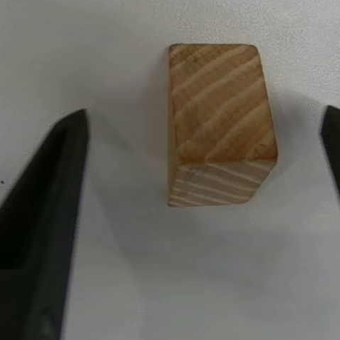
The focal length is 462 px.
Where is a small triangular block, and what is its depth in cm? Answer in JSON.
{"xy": [219, 125], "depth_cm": 11.7}
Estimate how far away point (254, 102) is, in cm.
11.9
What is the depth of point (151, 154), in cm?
13.6
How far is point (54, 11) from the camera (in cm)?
12.0
